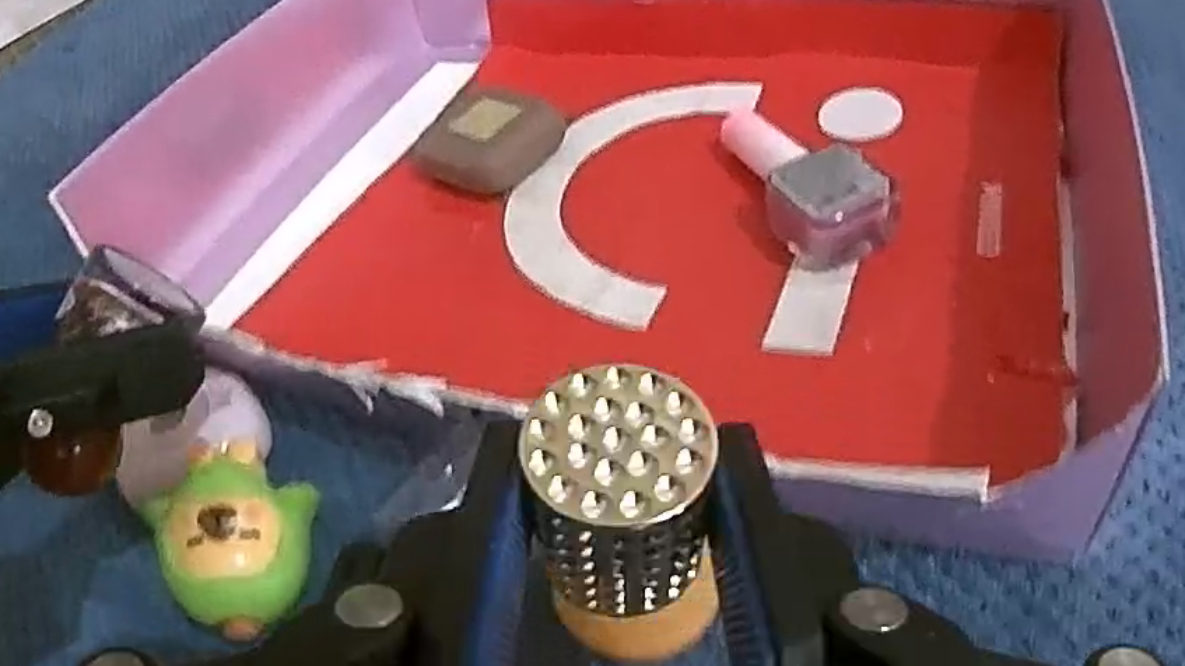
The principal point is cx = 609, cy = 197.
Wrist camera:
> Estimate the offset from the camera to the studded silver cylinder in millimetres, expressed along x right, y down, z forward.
(0, 27, 104)
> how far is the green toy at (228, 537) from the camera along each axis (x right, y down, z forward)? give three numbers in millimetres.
(-91, 72, 179)
